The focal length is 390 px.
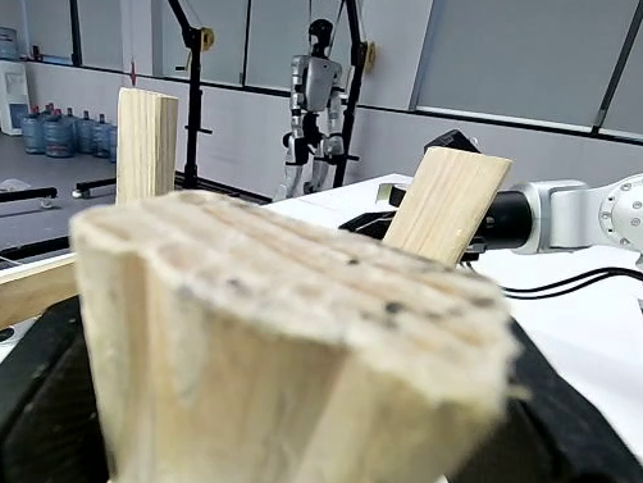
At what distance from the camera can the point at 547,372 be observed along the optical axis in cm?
6.5

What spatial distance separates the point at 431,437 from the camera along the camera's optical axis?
50 mm

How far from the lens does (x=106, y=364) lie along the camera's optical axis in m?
0.057

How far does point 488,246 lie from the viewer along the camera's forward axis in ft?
1.122

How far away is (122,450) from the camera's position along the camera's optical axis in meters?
0.065

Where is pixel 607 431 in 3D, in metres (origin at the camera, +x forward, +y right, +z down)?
(0.055, 0.039, 0.026)

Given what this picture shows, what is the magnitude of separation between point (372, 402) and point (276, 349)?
1.4 cm

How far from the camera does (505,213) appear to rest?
1.068 feet

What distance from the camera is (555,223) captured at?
1.066 ft

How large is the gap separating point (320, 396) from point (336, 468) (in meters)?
0.012

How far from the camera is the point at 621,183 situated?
1.009 ft

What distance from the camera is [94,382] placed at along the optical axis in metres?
0.059

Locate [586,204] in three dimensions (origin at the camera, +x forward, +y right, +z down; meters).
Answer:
(0.317, 0.202, -0.028)

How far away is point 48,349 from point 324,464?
4.4cm

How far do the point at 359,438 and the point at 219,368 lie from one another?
21 mm

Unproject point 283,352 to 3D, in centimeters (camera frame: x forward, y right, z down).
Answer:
(5.0, -0.5, 1.5)
